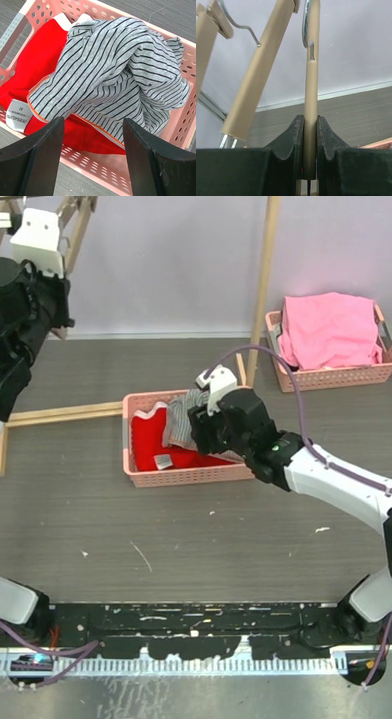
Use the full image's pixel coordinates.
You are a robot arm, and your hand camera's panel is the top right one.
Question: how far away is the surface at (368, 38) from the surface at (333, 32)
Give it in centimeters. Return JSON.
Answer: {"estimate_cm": 11.8}

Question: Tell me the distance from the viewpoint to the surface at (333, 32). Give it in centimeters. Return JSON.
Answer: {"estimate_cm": 50.7}

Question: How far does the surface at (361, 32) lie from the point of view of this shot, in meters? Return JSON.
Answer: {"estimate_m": 0.509}

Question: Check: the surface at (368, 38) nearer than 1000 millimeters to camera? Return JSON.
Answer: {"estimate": true}

